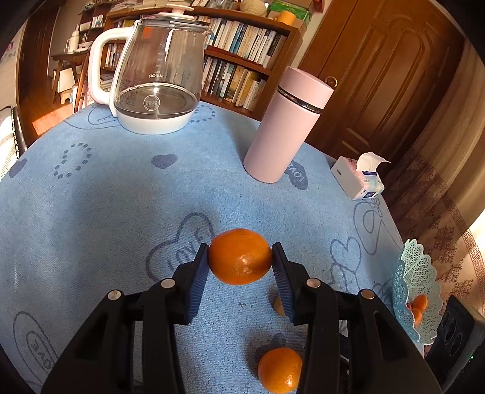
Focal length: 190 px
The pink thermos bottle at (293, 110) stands 15 centimeters high.
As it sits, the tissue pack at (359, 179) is 8 centimeters tall.
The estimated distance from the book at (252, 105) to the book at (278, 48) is 35 centimeters.
